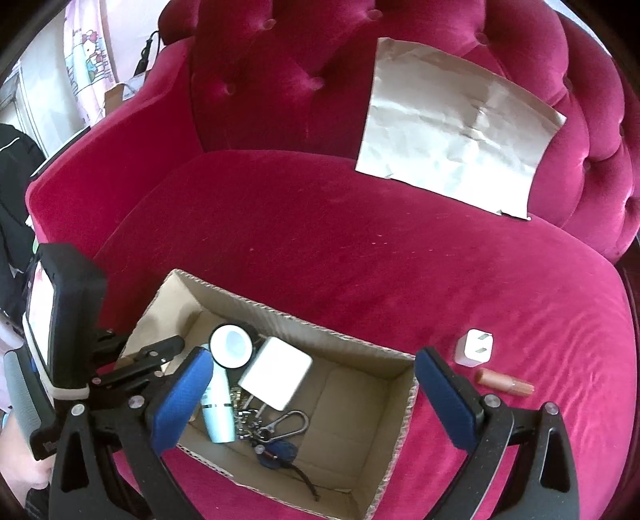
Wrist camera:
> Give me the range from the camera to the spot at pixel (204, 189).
35.7 cm
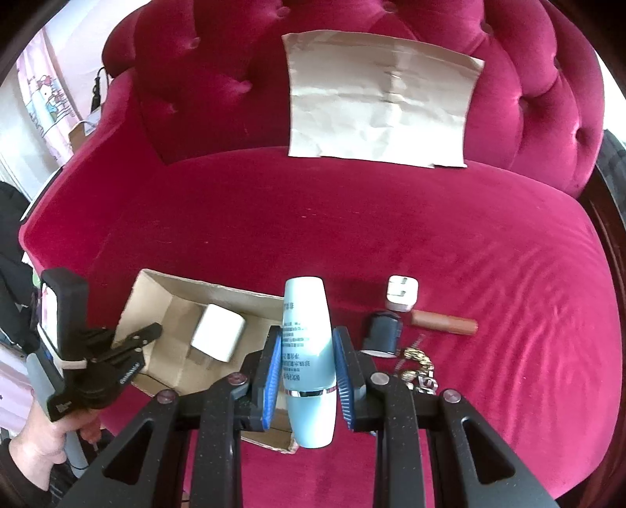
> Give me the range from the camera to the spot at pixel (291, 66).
28.1 cm
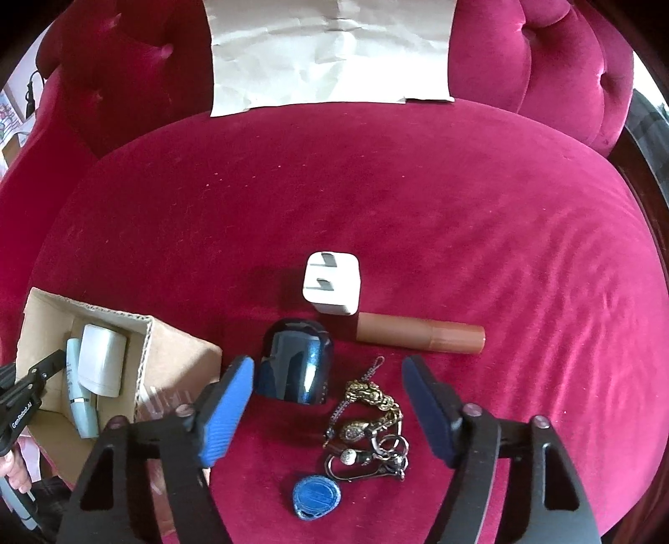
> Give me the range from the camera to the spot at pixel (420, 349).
13.6 cm
